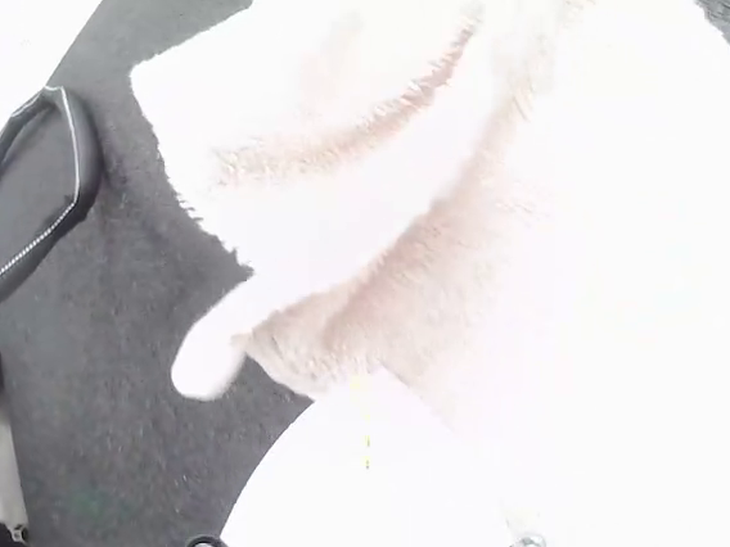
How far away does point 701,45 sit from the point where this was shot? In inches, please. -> 5.8in.
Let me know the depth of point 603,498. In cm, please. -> 14.0cm or so.
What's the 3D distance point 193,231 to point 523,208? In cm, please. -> Best guess: 14.6cm.
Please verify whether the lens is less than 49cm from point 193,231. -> yes
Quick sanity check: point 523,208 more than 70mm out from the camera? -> yes
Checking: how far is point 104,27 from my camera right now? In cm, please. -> Somewhere near 38.1cm.
